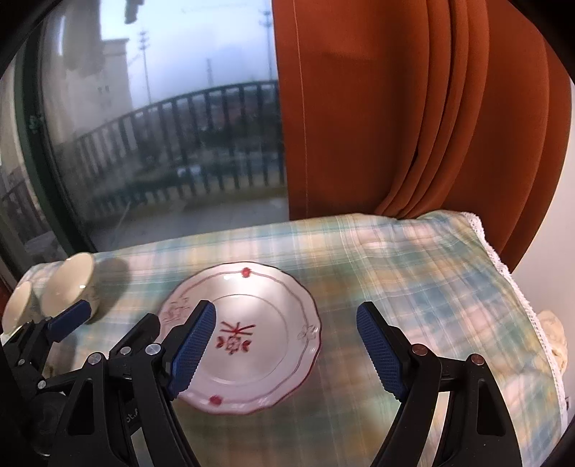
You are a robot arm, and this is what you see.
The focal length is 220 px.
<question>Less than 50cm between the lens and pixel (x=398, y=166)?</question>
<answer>yep</answer>
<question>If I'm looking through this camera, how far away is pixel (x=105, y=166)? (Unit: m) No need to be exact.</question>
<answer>~0.40m</answer>
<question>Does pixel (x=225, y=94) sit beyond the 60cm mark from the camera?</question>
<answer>nope</answer>
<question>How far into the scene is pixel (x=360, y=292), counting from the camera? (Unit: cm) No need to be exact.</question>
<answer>~26cm</answer>
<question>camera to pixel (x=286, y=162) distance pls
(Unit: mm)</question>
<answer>~335mm</answer>
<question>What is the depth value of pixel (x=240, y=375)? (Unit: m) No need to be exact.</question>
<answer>~0.19m</answer>
